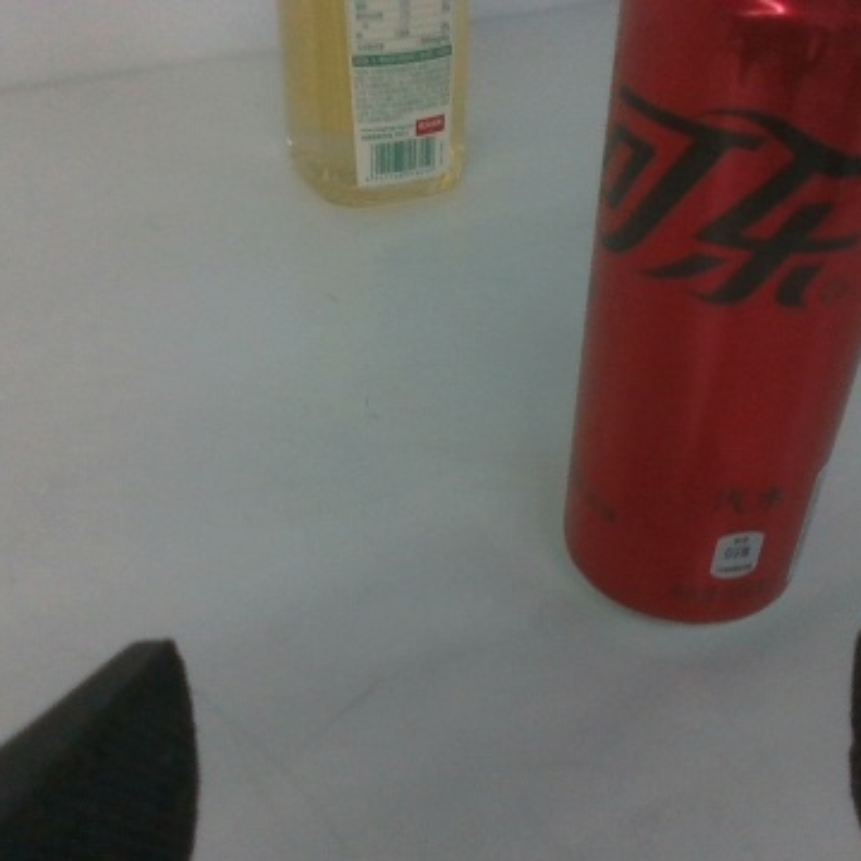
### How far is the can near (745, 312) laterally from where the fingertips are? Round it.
Right by 4 cm.

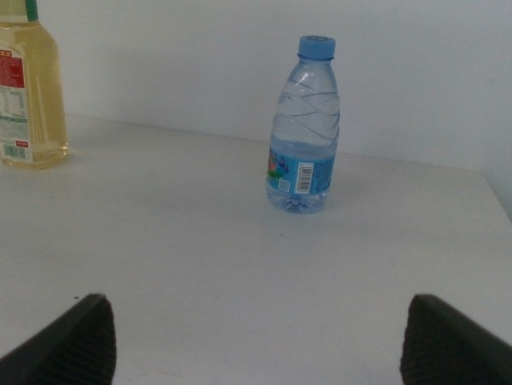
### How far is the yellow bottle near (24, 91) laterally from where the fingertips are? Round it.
Left by 22 cm.

